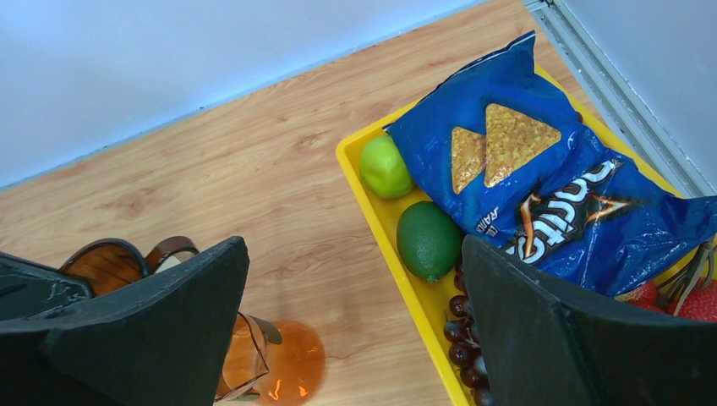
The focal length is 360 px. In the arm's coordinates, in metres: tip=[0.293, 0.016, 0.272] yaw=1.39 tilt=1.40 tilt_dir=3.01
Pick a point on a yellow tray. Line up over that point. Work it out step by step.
Yellow tray: at (424, 304)
Where the gripper would land: (419, 330)
Error right in the picture: about 0.004 m
Error up in the picture: about 0.028 m
Picture right, in the arm's axes = (cos(yaw), sin(yaw)) = (cos(1.39), sin(1.39)) = (0.180, 0.984)
Picture up, in the arm's axes = (-sin(yaw), cos(yaw)) = (-0.984, 0.180)
Move = error right * picture right + error up * picture up = 0.004 * (0.180, 0.984) + 0.028 * (-0.984, 0.180) = (-0.027, 0.009) m
Target = tip + move = (0.293, 0.016) + (-0.027, 0.009) = (0.266, 0.025) m
Distance to move = sqrt((-0.027)^2 + 0.009^2) = 0.028 m
Lined up before the move (within 0.02 m)? 0.028 >= 0.02, so no
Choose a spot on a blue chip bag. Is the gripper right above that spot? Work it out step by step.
Blue chip bag: at (576, 215)
Where the gripper would land: (419, 330)
Error right in the picture: about 0.135 m
Error up in the picture: about 0.069 m
Picture right, in the arm's axes = (cos(yaw), sin(yaw)) = (cos(1.39), sin(1.39)) = (0.180, 0.984)
Picture up, in the arm's axes = (-sin(yaw), cos(yaw)) = (-0.984, 0.180)
Move = error right * picture right + error up * picture up = 0.135 * (0.180, 0.984) + 0.069 * (-0.984, 0.180) = (-0.044, 0.145) m
Target = tip + move = (0.293, 0.016) + (-0.044, 0.145) = (0.249, 0.161) m
Distance to move = sqrt((-0.044)^2 + 0.145^2) = 0.152 m
Lined up (within 0.02 m)? 0.152 >= 0.02, so no
